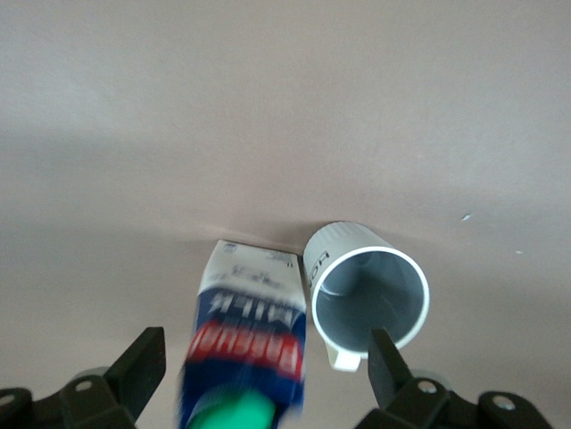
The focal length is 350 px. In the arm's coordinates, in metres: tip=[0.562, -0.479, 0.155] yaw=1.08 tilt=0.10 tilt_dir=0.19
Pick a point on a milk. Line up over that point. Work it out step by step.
Milk: at (245, 343)
Where the gripper would land: (266, 299)
Error right in the picture ≈ -0.011 m
Error up in the picture ≈ -0.007 m
Picture right, in the arm's axes = (cos(yaw), sin(yaw)) = (cos(1.08), sin(1.08)) = (0.471, 0.882)
Picture up, in the arm's axes = (-sin(yaw), cos(yaw)) = (-0.882, 0.471)
Move = error right · picture right + error up · picture up = -0.011 · (0.471, 0.882) + (-0.007) · (-0.882, 0.471) = (0.001, -0.013) m
Goal = tip + move = (0.562, -0.479) + (0.001, -0.013) = (0.563, -0.492) m
Length of the move = √(0.001² + (-0.013)²) = 0.013 m
Already lined up (within 0.02 m)? 0.013 < 0.02, so yes
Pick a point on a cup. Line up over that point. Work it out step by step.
Cup: at (368, 290)
Where the gripper would land: (266, 299)
Error right in the picture ≈ 0.092 m
Error up in the picture ≈ -0.030 m (measured in the arm's xy plane; from this camera angle, the point appears above the landing spot)
Picture right, in the arm's axes = (cos(yaw), sin(yaw)) = (cos(1.08), sin(1.08)) = (0.471, 0.882)
Picture up, in the arm's axes = (-sin(yaw), cos(yaw)) = (-0.882, 0.471)
Move = error right · picture right + error up · picture up = 0.092 · (0.471, 0.882) + (-0.030) · (-0.882, 0.471) = (0.070, 0.067) m
Goal = tip + move = (0.562, -0.479) + (0.070, 0.067) = (0.632, -0.412) m
Length of the move = √(0.070² + 0.067²) = 0.097 m
Already lined up (within 0.02 m)? 0.097 ≥ 0.02, so no
